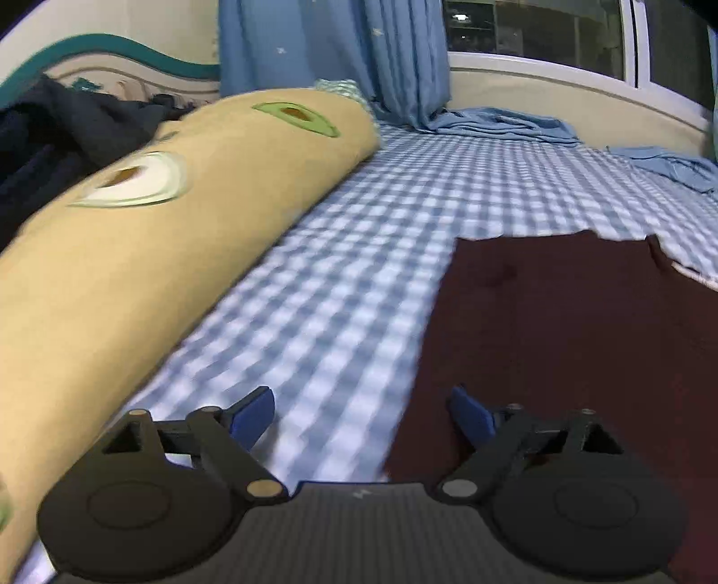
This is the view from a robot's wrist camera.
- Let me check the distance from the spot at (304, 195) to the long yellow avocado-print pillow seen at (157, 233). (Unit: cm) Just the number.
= 20.9
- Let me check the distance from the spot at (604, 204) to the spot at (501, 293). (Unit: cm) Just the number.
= 40.0
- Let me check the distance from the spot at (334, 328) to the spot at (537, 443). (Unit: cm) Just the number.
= 16.0
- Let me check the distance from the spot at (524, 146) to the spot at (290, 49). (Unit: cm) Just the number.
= 94.3
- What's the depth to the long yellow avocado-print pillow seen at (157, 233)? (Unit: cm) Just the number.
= 21.7
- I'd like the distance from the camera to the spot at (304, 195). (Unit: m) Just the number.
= 0.387
